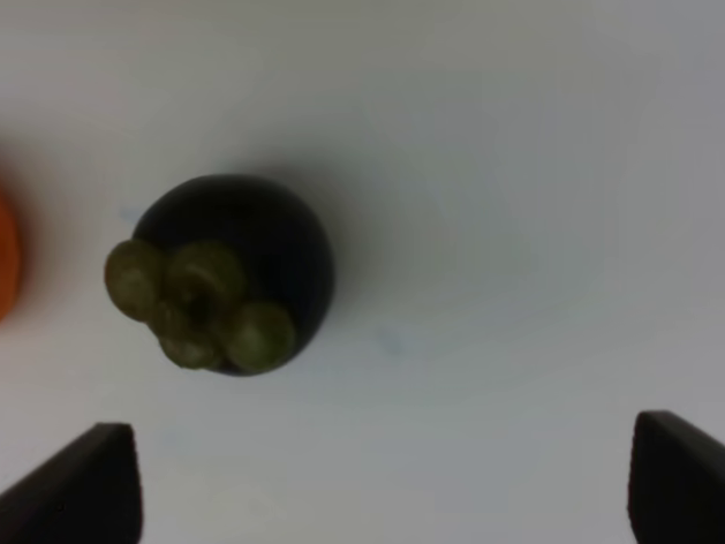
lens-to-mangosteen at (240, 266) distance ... 19.8 cm
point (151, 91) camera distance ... 26.1 cm
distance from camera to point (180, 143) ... 26.0 cm
